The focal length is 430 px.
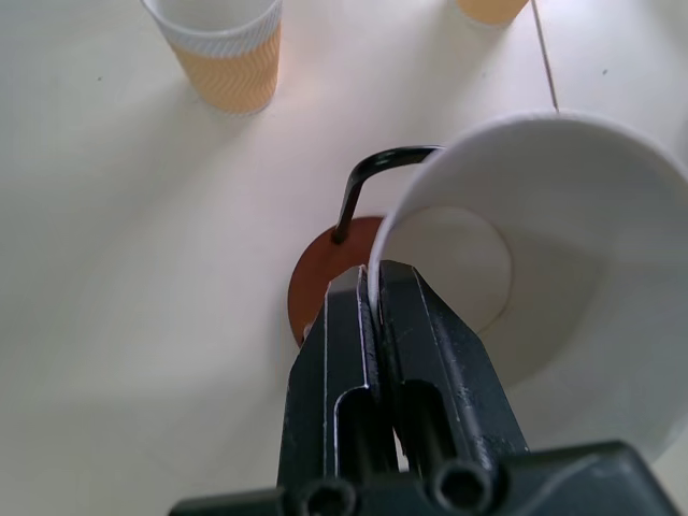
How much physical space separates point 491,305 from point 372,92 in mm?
196

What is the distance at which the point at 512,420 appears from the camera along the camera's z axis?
0.061 metres

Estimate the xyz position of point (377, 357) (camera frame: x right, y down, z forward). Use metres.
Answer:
(0.007, 0.017, 0.070)

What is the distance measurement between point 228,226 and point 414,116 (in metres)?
0.150

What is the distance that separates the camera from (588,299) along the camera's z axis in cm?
12.4

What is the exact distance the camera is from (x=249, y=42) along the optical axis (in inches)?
8.45

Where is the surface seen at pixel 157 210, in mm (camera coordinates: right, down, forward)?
(-107, -28, 250)

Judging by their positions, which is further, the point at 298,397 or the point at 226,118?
the point at 226,118

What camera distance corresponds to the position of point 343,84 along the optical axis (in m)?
0.293

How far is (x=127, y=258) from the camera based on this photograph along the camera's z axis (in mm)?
240

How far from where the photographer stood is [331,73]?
0.293 metres

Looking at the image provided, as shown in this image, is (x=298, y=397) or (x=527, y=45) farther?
(x=527, y=45)

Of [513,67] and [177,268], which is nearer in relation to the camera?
[177,268]

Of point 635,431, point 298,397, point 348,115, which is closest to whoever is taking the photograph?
point 298,397

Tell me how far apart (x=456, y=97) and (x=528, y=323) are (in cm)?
21.7

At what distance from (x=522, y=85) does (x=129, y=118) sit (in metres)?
0.279

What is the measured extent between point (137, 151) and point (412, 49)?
20.5cm

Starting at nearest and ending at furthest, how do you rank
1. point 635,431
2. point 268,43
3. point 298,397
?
1. point 298,397
2. point 635,431
3. point 268,43

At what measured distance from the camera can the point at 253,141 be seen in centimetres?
27.1

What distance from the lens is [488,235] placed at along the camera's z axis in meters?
0.146

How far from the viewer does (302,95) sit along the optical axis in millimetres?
285

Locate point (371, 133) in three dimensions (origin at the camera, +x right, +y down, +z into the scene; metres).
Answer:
(0.022, -0.084, 0.287)

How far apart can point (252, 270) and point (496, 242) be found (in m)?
0.146
